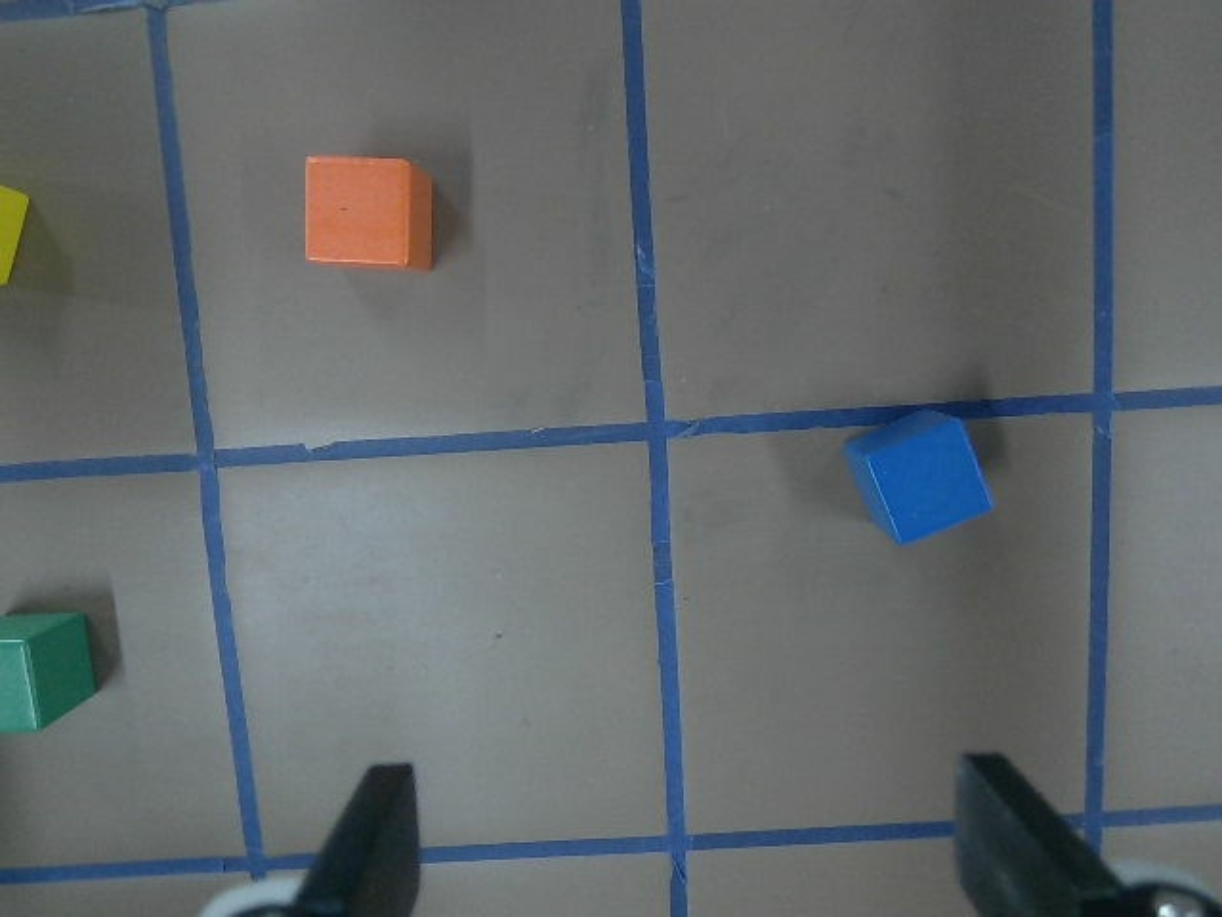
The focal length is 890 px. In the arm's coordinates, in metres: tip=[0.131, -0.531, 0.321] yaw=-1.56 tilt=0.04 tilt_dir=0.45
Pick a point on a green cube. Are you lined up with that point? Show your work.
Green cube: at (44, 648)
Going straight down, the gripper lands at: (649, 520)
Gap right in the image ≈ -0.317 m
Gap up in the image ≈ -0.056 m
Image right, in the arm's axes = (cos(yaw), sin(yaw)) = (cos(-1.56), sin(-1.56)) = (0.011, -1.000)
Image up, in the arm's axes = (-sin(yaw), cos(yaw)) = (1.000, 0.011)
Move = gap right × image right + gap up × image up = -0.317 × (0.011, -1.000) + (-0.056) × (1.000, 0.011) = (-0.059, 0.316) m
New position = tip + move = (0.131, -0.531) + (-0.059, 0.316) = (0.072, -0.215) m
Distance to move = √((-0.059)² + 0.316²) = 0.321 m
Lined up (within 0.02 m)? 0.321 ≥ 0.02, so no
